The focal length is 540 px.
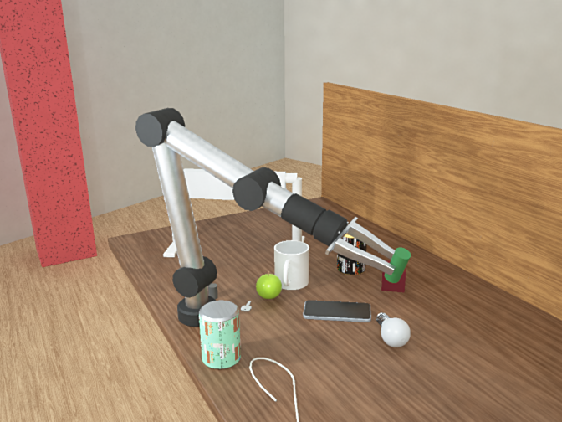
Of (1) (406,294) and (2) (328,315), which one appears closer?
(2) (328,315)

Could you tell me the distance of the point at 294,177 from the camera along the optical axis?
1.427 meters

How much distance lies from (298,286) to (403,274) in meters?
0.253

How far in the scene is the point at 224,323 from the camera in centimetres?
98.2

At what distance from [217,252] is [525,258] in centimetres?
79.0

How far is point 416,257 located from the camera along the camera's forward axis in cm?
146.4

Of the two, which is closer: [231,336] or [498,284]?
[231,336]

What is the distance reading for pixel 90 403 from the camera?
206.2cm

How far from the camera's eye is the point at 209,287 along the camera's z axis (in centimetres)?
125.7

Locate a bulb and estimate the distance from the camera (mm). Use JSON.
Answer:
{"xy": [393, 330], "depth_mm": 1049}

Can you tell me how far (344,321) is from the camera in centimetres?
116.9

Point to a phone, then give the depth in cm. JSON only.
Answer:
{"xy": [337, 311], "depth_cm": 119.3}

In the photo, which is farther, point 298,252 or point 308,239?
point 308,239

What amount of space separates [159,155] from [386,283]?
0.607 metres

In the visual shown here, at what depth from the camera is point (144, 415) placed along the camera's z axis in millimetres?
1993

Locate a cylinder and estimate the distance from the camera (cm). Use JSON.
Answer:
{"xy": [399, 264], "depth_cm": 90.9}

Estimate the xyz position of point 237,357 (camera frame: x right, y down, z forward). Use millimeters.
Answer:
(-82, 277, 1028)

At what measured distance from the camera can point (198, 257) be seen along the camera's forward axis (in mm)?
1131

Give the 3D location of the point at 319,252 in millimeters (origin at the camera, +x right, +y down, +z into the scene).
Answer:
(106, 115, 1502)

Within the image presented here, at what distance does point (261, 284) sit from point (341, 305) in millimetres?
189
